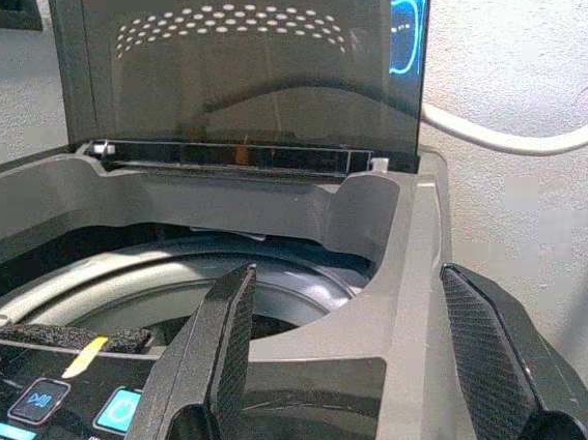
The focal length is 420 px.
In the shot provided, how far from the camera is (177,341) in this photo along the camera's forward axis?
0.079 m

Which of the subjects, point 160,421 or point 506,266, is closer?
point 160,421

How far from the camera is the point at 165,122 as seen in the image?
19.95 inches

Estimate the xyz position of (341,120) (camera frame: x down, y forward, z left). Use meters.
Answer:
(-0.103, 0.432, -0.049)

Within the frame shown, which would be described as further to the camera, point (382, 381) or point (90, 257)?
point (90, 257)

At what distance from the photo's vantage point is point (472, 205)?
59.3 centimetres

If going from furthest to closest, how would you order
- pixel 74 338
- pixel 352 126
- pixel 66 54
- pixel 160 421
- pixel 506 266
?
pixel 506 266 > pixel 66 54 > pixel 352 126 > pixel 74 338 > pixel 160 421

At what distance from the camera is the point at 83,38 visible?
0.491 meters

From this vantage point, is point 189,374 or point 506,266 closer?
point 189,374

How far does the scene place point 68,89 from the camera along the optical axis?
51.6 centimetres

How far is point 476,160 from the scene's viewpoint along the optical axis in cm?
57.4

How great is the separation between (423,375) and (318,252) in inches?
12.69

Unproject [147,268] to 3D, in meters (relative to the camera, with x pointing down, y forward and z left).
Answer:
(0.064, 0.551, 0.191)

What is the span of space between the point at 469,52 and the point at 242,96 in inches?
11.97

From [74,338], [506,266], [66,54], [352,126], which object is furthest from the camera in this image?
[506,266]

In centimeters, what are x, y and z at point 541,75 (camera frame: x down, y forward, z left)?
(-18.4, 52.0, -31.4)

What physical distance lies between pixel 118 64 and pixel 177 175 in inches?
5.81

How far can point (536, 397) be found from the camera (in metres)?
0.065

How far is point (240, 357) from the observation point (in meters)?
0.086

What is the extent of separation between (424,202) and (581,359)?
500 mm

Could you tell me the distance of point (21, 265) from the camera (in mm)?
463

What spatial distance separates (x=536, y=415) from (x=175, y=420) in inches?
2.23

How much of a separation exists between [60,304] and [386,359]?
0.440 meters
